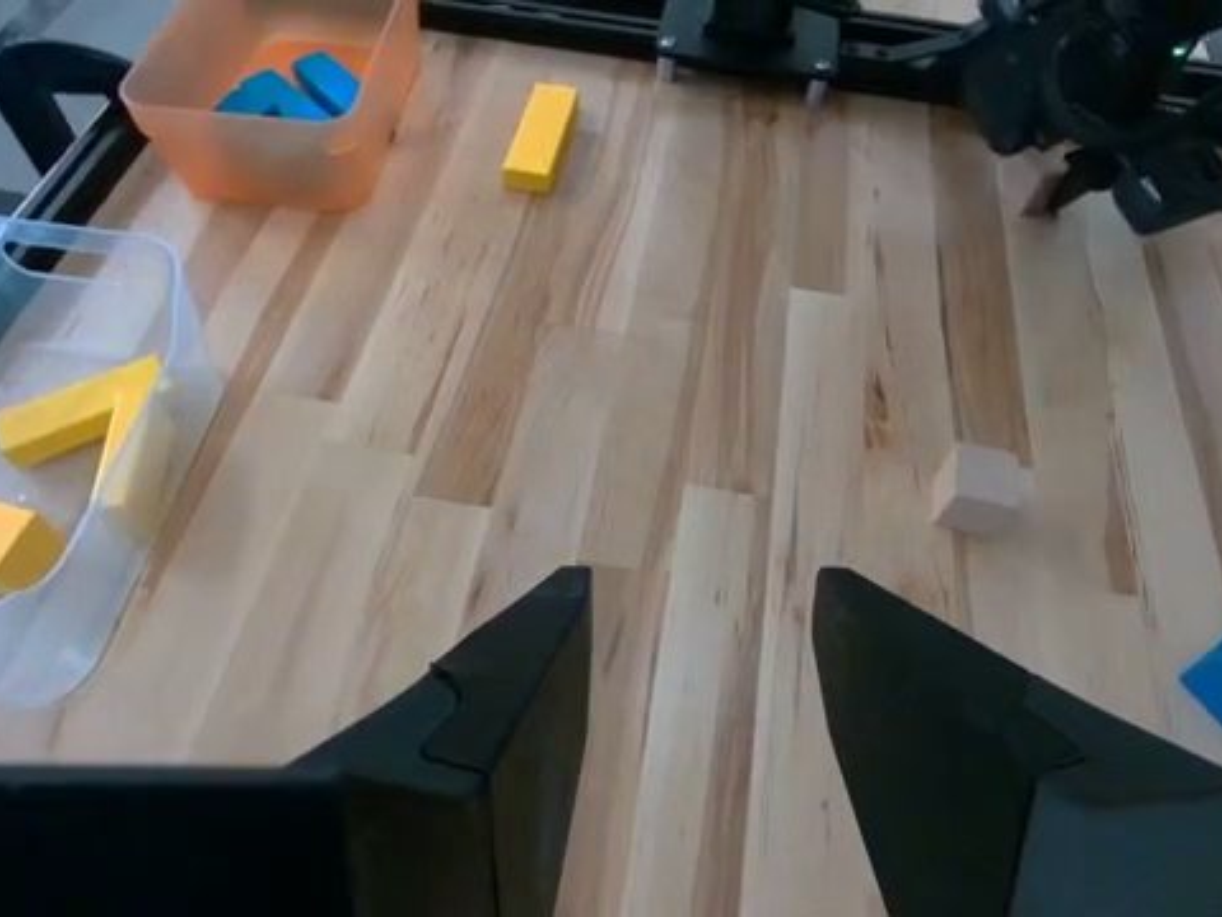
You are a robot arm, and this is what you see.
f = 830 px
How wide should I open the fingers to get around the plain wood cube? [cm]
4.0 centimetres.
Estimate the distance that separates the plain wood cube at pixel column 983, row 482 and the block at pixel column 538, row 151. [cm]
32.4 centimetres.
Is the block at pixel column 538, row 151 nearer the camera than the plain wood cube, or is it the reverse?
The plain wood cube.
